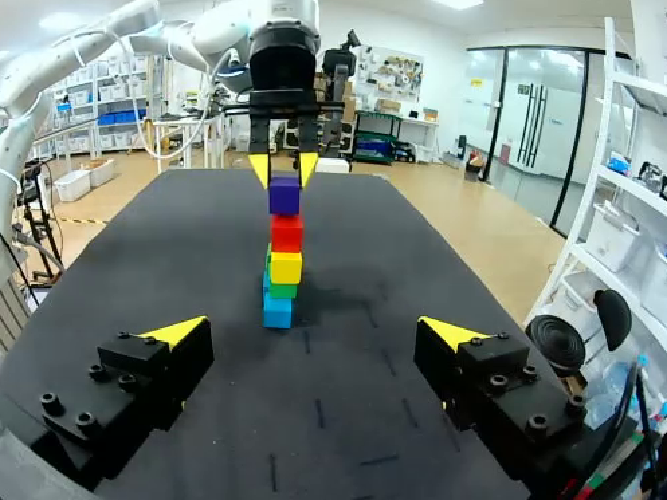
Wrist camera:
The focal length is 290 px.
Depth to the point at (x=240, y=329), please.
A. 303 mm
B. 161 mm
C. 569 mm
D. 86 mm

A.

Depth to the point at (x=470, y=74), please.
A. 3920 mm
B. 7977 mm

A.

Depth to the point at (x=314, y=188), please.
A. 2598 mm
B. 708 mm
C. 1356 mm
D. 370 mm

B.

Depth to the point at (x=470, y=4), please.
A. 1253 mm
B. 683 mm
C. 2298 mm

C.

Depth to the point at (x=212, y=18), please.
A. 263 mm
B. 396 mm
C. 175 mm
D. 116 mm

A.

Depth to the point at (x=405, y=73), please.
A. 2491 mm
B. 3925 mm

B.

